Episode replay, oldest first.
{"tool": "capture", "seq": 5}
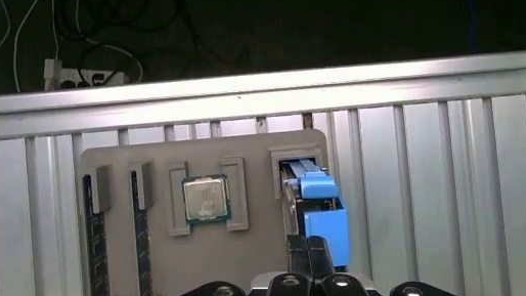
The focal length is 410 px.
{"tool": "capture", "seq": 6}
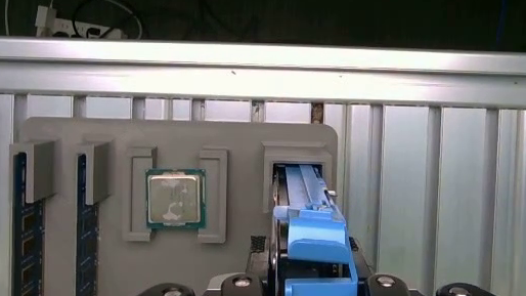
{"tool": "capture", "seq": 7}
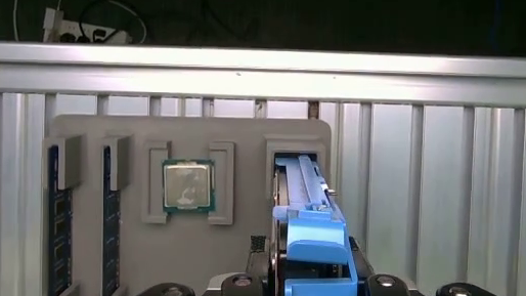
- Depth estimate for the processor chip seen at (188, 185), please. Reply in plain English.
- It's about 11 in away.
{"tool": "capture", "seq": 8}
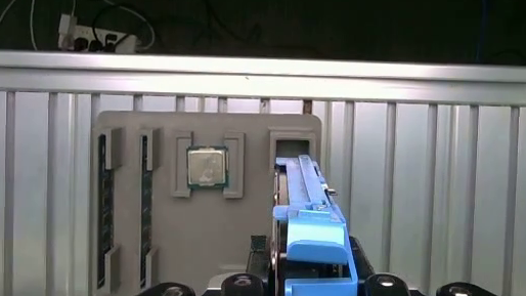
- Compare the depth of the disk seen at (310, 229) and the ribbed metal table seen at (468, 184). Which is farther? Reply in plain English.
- The farther one is the ribbed metal table.
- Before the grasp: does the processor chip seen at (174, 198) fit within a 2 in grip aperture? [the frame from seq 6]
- Yep.
